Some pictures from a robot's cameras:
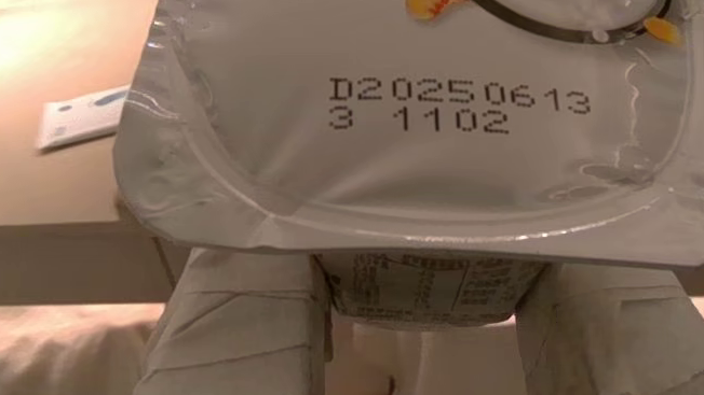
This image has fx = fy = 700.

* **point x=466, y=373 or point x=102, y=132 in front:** Point x=102, y=132
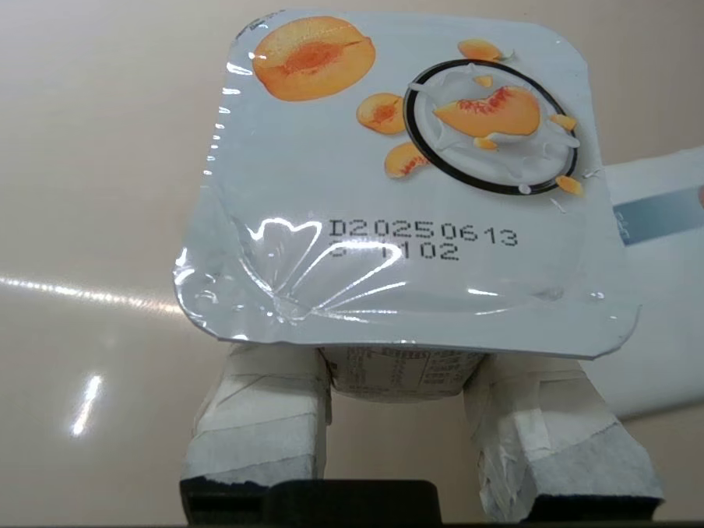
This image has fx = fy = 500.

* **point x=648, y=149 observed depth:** 0.220 m
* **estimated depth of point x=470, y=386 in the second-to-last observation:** 0.795 m
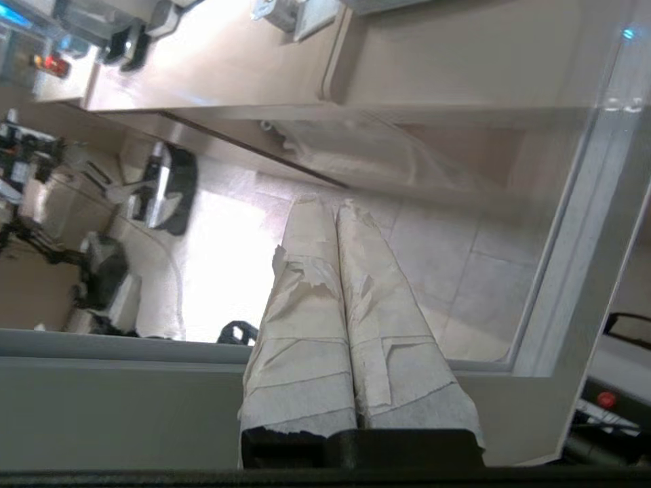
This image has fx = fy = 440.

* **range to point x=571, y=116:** 0.416 m
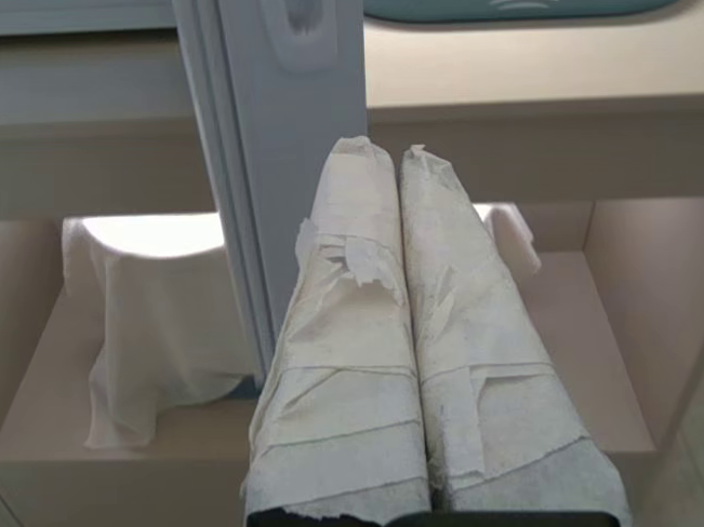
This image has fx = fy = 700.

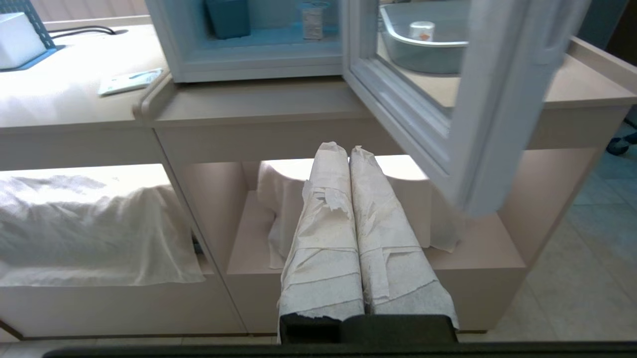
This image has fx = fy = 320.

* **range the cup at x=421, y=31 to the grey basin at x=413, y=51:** 0.058 m
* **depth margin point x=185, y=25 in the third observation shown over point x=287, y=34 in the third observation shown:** 0.361 m
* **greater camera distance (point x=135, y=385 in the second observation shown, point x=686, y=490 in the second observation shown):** Point x=135, y=385 in the second observation shown
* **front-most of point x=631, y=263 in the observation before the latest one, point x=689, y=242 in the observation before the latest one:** Point x=689, y=242 in the observation before the latest one
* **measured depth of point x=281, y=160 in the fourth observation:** 0.220 m
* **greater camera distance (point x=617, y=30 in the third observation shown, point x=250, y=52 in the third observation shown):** Point x=250, y=52 in the third observation shown
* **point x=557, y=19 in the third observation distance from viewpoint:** 0.426 m
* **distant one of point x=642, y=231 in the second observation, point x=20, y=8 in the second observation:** Point x=20, y=8 in the second observation
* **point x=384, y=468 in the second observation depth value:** 0.176 m
